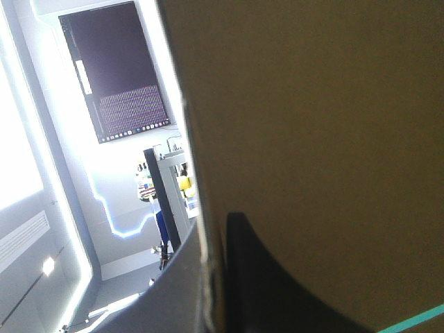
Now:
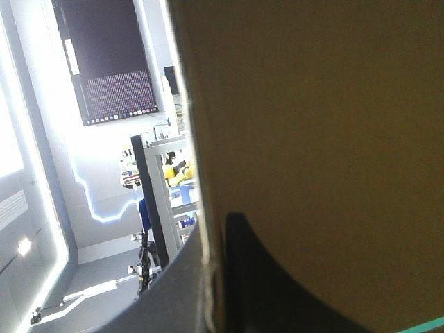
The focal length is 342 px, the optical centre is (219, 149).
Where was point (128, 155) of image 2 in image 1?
[143, 168]
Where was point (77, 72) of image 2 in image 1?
[89, 92]
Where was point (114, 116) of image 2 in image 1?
[127, 131]
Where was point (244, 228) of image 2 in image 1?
on the gripper
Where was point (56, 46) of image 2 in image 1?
[68, 67]
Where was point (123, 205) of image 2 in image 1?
[142, 219]
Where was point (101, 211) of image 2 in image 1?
[121, 226]
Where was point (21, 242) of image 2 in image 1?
[45, 261]
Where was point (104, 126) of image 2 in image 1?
[119, 142]
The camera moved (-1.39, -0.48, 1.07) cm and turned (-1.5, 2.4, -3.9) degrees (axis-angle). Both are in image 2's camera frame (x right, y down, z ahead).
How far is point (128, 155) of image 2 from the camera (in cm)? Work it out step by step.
Same point in image 1: (143, 168)
Lens distortion: small
With the camera's turn undone = (143, 168) rotated by (1.5, -2.4, 3.9) degrees = (127, 153)
Parallax in y = 153 − 155 = -2 px, too small to triangulate
Estimated depth ≈ 311.4 cm
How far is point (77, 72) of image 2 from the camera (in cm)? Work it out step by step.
Same point in image 1: (89, 92)
Lens distortion: small
With the camera's turn undone = (89, 92) rotated by (1.5, -2.4, 3.9) degrees = (76, 72)
Parallax in x = 76 − 77 = -1 px, too small to triangulate
Estimated depth ≈ 423.3 cm
